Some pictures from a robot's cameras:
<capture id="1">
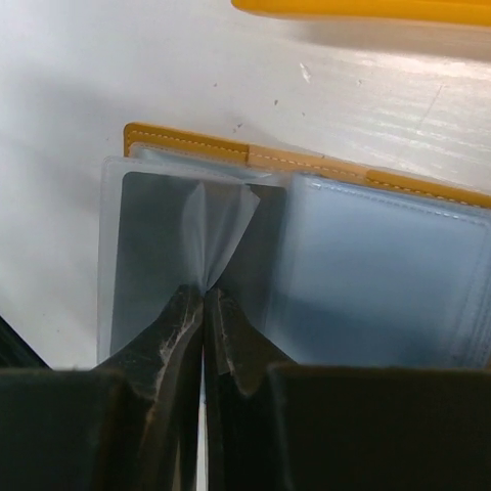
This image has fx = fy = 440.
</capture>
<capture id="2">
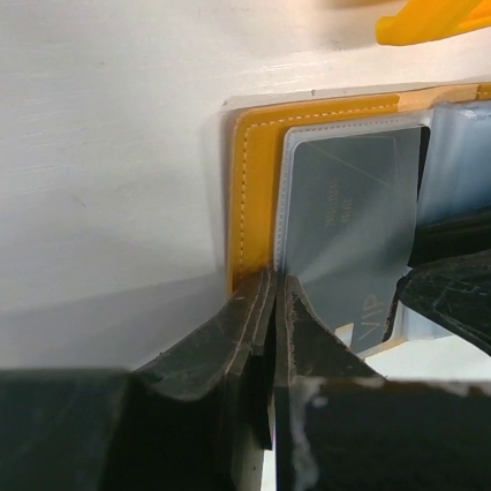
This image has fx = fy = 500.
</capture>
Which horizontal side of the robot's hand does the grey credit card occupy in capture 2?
right
